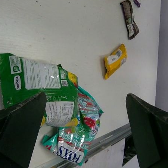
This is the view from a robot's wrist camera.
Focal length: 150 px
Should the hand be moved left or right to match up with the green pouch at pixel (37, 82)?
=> left
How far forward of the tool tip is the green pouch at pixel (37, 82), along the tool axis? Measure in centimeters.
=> 5.9cm
